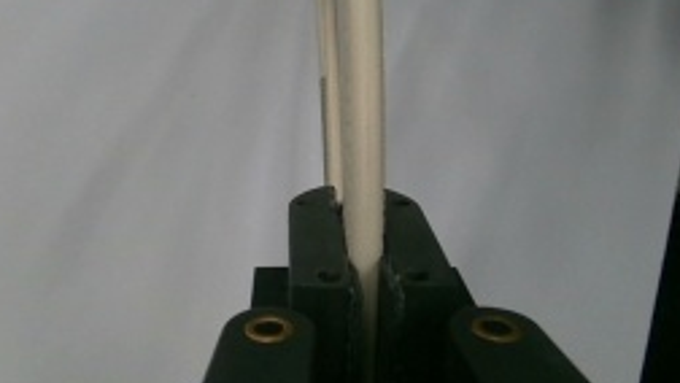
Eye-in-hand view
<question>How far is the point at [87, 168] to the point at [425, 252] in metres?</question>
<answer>Around 0.186 meters, point to point.</answer>
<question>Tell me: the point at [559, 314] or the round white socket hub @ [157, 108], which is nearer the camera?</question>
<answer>There isn't a round white socket hub in this view.</answer>
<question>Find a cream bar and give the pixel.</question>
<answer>[362, 82]</answer>
